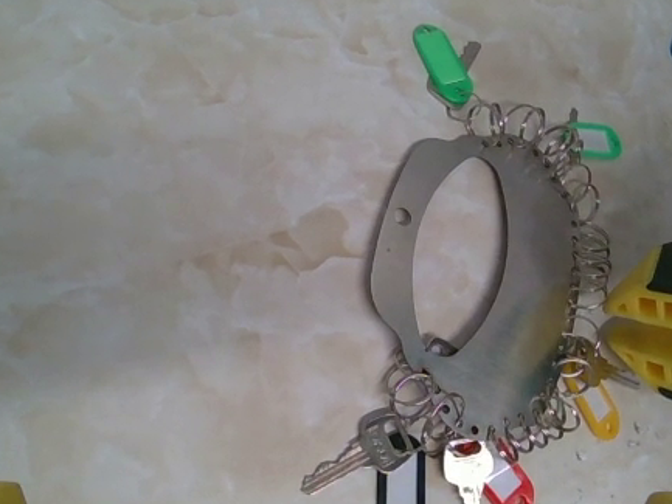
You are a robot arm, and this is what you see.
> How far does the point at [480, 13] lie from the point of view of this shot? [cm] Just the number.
36.9
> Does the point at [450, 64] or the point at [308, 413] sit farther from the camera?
point at [450, 64]
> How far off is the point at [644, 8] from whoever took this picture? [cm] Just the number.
44.4
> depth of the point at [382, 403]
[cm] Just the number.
26.9
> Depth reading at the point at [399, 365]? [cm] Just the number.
27.8
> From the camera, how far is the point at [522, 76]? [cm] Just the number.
36.9
